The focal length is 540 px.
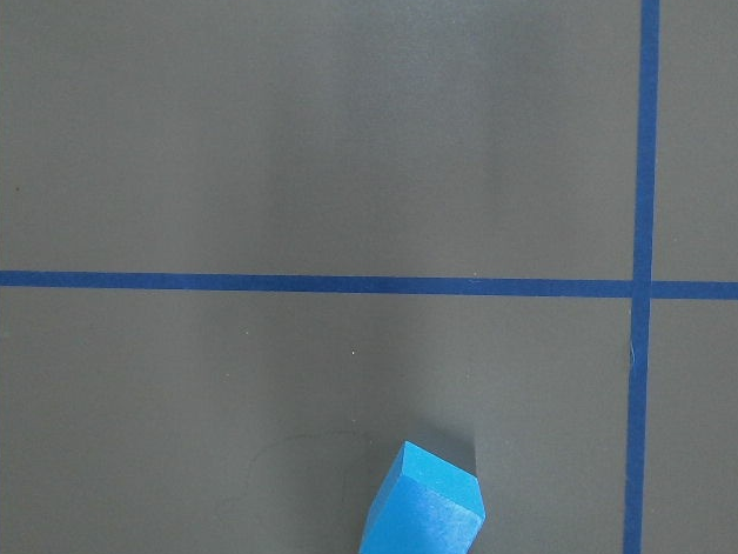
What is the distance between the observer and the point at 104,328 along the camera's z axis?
0.344 meters

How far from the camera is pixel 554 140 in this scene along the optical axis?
0.313 metres

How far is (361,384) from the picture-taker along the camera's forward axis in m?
0.330

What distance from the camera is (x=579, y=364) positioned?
0.317 meters

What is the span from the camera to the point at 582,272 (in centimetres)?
31.4

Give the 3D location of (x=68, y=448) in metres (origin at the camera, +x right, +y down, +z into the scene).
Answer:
(-0.194, 0.111, 0.350)

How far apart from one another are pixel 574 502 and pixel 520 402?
67mm

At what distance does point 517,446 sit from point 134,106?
0.312 m

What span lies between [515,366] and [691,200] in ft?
0.450

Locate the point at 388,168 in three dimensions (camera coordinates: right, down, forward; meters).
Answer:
(0.012, -0.064, 0.323)

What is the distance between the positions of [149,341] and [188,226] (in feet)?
0.252

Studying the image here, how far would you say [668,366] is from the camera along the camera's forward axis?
1.023ft

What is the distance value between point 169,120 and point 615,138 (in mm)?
265

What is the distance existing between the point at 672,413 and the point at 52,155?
40.8cm

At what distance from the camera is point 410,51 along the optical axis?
0.319 meters

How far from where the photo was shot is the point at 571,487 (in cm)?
32.0

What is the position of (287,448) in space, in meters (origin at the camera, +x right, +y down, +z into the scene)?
(-0.051, 0.106, 0.336)

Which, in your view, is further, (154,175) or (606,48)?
(154,175)

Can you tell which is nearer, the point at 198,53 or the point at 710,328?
the point at 710,328

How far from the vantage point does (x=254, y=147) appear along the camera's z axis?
1.084 ft

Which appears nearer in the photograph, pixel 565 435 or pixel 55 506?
pixel 565 435
